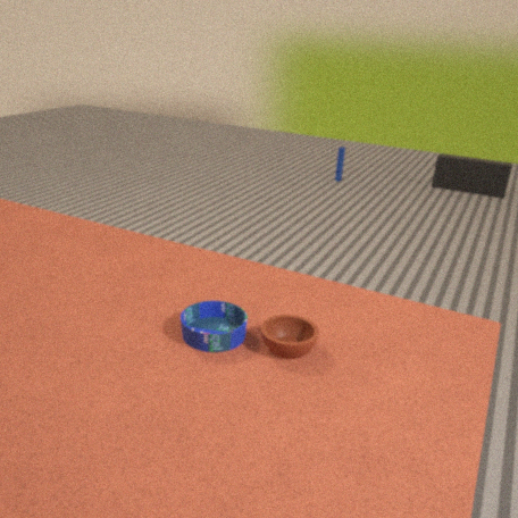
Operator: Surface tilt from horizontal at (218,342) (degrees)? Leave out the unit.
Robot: 86
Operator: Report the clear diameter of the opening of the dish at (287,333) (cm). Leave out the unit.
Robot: 5
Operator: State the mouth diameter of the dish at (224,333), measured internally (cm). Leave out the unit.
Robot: 6
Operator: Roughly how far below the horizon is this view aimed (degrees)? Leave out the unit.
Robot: 24
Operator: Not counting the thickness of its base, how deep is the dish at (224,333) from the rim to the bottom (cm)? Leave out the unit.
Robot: 2
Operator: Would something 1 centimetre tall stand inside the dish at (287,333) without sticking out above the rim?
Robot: Yes.
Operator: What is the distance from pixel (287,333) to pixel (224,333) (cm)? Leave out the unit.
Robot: 7
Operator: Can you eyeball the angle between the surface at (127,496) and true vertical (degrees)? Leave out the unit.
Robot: 90
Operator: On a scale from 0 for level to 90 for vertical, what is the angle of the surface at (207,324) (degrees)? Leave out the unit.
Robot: 0
